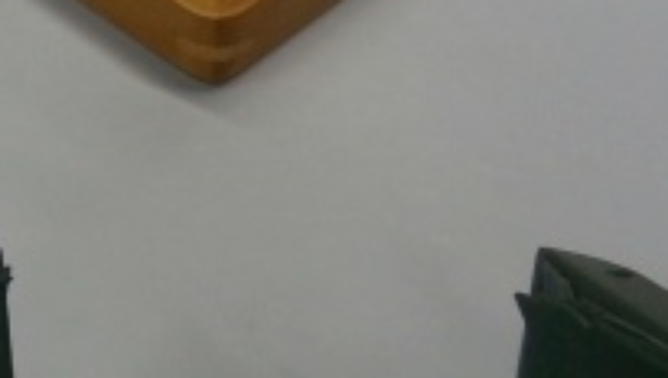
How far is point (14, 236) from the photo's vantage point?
0.139 m

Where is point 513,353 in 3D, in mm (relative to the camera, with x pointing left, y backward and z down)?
(-35, -149, 33)

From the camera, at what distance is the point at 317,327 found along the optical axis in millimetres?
142

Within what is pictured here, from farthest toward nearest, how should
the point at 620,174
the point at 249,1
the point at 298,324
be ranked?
the point at 620,174
the point at 249,1
the point at 298,324

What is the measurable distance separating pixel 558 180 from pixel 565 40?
5.0 centimetres

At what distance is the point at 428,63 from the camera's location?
0.195 meters

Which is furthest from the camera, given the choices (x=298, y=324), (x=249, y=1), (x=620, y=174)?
(x=620, y=174)

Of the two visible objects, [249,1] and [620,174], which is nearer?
[249,1]

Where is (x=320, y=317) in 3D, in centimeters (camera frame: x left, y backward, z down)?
(0.3, -14.4, 2.6)

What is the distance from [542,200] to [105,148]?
101 millimetres

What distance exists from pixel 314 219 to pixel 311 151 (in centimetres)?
1.9

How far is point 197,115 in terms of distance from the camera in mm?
169

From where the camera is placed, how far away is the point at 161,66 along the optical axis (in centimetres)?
17.6

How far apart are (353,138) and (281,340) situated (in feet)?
0.185

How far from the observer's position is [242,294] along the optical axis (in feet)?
0.469

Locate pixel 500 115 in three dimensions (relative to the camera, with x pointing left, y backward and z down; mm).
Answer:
(-40, -189, -18)

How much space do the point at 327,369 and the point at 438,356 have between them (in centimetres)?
2.3

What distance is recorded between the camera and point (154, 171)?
0.514 feet

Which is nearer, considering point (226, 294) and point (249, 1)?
point (226, 294)

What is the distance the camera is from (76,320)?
13.1 centimetres

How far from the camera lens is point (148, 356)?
131 mm

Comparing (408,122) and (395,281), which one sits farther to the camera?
(408,122)

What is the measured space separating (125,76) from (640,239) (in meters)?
0.126
